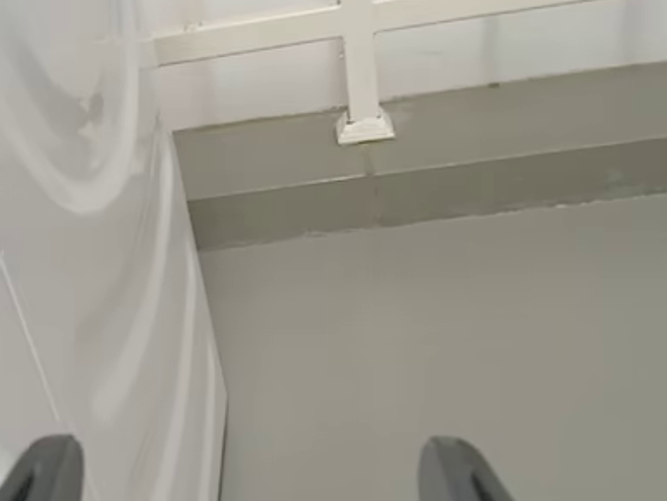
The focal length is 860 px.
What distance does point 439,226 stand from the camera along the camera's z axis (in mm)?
1098

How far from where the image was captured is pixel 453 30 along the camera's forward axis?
128.9cm

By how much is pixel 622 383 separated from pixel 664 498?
0.479 ft

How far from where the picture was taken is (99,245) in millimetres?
432

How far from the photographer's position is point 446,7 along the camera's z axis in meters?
1.167

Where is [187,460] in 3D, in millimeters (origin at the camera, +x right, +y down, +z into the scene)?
(-105, 148, 581)

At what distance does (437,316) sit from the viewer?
91.8 centimetres

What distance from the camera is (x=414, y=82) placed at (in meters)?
1.316

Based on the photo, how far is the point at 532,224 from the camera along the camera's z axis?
1079 millimetres

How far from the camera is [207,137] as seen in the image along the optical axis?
4.141ft

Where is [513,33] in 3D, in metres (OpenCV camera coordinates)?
(0.243, -0.298, 1.306)

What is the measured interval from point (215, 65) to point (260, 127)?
0.107m

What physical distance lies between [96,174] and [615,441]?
0.496 m

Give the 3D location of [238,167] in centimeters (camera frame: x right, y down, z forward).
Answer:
(-13.4, -10.9, 116.5)

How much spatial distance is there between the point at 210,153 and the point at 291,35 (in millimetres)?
187

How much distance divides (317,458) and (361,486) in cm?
5.3

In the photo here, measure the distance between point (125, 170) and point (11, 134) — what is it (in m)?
0.190

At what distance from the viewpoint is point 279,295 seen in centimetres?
99.3
